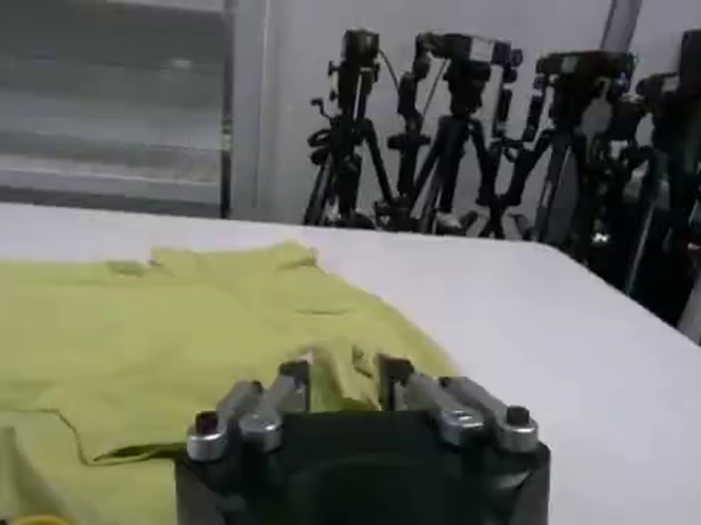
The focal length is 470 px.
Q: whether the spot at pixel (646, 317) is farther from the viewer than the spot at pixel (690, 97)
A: No
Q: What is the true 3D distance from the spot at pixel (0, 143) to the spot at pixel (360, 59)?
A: 899 mm
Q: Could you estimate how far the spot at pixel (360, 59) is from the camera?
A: 944 mm
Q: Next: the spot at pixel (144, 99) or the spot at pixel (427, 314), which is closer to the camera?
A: The spot at pixel (427, 314)
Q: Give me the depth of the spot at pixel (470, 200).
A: 1369 mm
